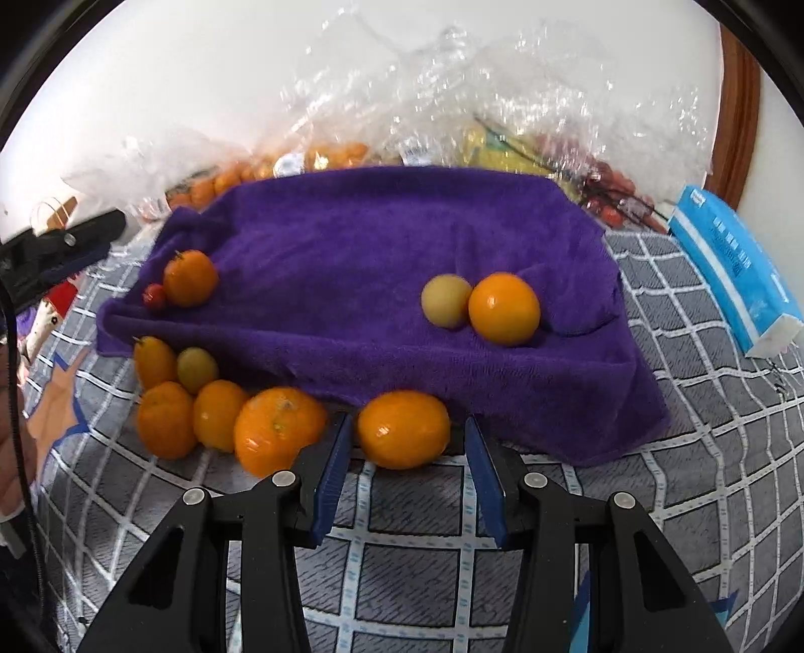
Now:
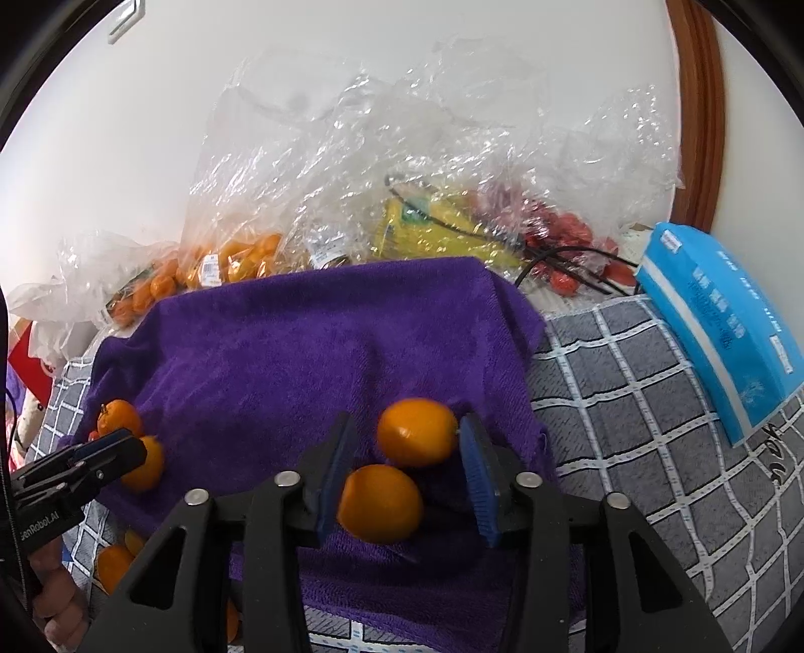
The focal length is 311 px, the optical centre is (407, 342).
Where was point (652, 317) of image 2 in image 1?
[680, 250]
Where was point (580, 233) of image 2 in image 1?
[626, 184]
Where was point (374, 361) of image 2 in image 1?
[468, 235]
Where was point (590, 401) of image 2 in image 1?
[638, 291]
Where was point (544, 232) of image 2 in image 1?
[598, 177]
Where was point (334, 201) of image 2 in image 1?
[429, 120]
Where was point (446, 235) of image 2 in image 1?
[523, 162]
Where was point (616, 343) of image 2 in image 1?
[654, 261]
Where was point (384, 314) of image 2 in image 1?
[473, 207]
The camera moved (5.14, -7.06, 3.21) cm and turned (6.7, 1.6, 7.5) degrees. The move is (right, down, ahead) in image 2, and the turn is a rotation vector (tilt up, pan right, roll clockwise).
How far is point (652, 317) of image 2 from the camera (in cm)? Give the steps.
Same point in image 1: (680, 250)
Lens distortion: too large to triangulate
Estimated depth ≈ 16.9 cm
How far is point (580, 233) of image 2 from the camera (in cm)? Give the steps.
Same point in image 1: (626, 184)
Lens distortion: too large to triangulate
Estimated depth ≈ 22.8 cm
